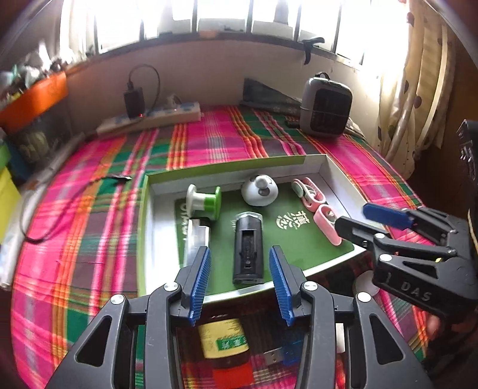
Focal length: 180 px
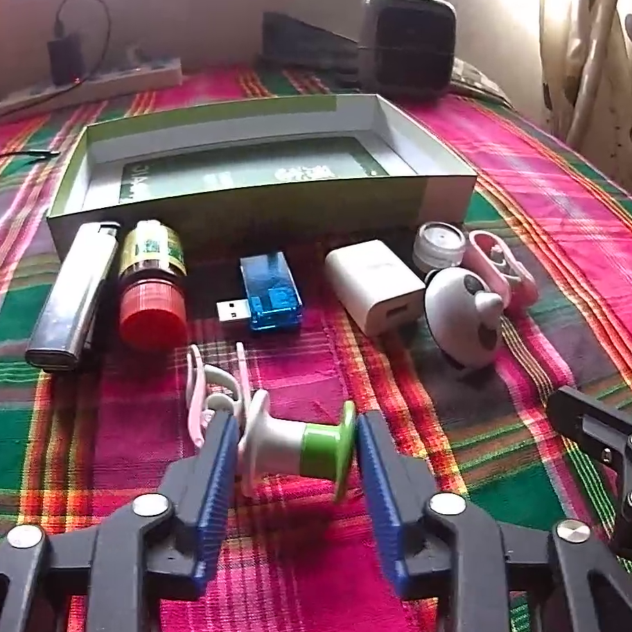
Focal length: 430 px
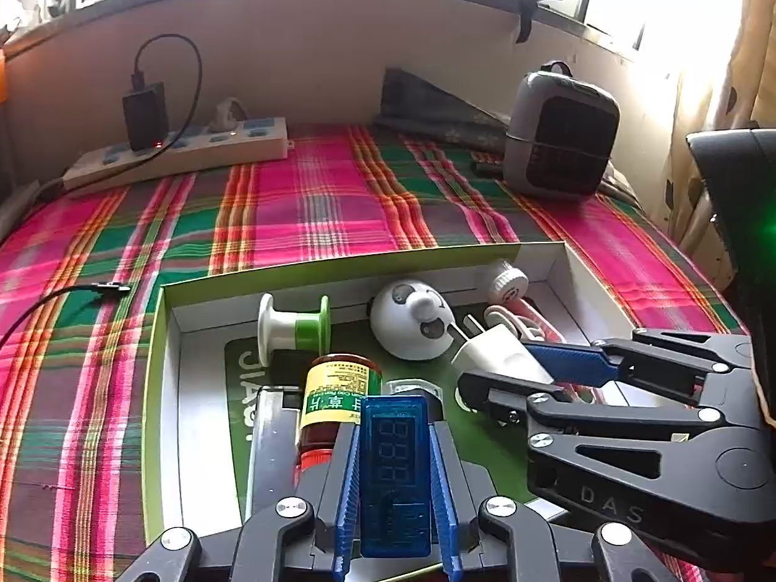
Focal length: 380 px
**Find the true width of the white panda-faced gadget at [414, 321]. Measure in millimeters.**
The physical width of the white panda-faced gadget at [414, 321] comes out to 43 millimetres.

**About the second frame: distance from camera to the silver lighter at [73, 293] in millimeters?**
The range from the camera to the silver lighter at [73, 293] is 153 millimetres.

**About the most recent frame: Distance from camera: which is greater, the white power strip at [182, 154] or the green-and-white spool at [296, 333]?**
Of the white power strip at [182, 154] and the green-and-white spool at [296, 333], the camera is farther from the white power strip.

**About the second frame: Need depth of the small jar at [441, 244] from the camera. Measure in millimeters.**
The depth of the small jar at [441, 244] is 206 millimetres.

